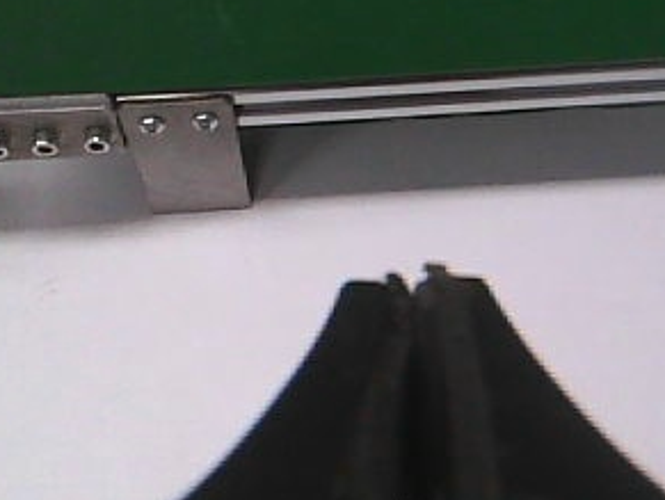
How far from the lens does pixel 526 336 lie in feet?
1.203

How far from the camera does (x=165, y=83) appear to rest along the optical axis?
328 mm

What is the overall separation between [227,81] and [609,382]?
0.153 meters

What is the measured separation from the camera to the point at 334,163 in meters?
0.396

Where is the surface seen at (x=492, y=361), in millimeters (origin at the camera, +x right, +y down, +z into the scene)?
(14, 10, 99)

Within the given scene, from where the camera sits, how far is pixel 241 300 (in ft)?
1.232

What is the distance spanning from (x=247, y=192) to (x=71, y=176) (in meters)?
0.064

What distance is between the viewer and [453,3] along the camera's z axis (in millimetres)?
337

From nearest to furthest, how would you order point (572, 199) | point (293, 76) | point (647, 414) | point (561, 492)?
point (561, 492) < point (293, 76) < point (647, 414) < point (572, 199)

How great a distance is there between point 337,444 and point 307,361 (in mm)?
16

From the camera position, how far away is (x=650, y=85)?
33.4cm

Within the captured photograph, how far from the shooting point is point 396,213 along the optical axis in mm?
387

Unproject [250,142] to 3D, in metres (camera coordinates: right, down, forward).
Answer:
(-0.029, -0.038, 0.398)

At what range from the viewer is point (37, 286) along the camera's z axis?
38.0 cm

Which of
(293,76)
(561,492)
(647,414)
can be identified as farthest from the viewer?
(647,414)

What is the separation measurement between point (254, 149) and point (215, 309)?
6.0cm

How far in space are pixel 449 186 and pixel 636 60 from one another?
0.088 meters

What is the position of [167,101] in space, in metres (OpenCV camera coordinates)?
(-0.048, -0.043, 0.328)

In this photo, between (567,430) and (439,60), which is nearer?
(567,430)

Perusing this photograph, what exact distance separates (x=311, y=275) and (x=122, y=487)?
0.086m

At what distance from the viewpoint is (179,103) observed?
328mm

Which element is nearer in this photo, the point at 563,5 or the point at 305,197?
the point at 563,5

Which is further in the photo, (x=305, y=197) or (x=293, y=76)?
(x=305, y=197)
